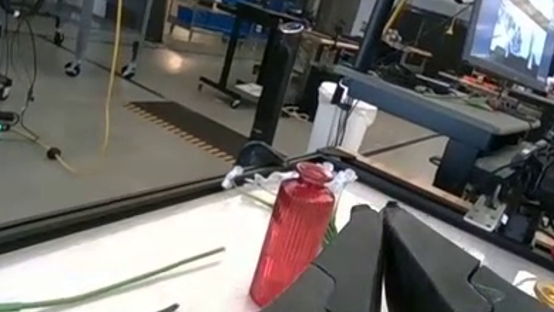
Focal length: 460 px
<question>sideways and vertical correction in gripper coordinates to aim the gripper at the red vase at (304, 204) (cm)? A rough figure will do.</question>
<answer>4 left, then 12 down</answer>
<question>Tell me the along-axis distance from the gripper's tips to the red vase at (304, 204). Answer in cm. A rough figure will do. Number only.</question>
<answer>25</answer>
